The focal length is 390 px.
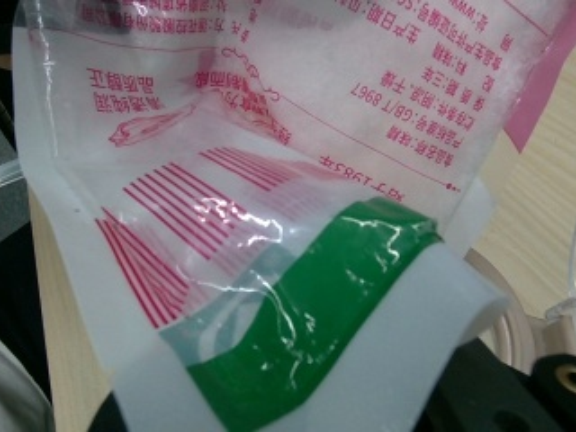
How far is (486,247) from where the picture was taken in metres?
0.230

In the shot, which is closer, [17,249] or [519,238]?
[519,238]

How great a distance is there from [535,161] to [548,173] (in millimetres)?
13

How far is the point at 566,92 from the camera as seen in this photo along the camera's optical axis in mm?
293

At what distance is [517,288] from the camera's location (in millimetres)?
214

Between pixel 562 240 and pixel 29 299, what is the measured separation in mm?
401

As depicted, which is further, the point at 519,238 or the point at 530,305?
the point at 519,238

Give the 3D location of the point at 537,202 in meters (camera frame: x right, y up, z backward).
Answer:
(0.157, 0.009, -0.243)

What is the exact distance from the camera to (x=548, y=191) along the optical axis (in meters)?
0.246

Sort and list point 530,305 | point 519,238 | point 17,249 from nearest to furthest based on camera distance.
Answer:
point 530,305 → point 519,238 → point 17,249

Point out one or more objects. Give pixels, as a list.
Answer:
- white strip (402, 319)

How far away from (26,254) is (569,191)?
44.0 centimetres

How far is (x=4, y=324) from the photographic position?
32.0 cm

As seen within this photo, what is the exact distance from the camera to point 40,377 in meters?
0.308

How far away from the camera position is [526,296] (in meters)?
0.210

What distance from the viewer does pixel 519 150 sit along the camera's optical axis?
0.267 metres

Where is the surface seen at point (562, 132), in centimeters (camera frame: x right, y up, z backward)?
(19.5, 5.9, -27.2)

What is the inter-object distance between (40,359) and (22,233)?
14.0cm
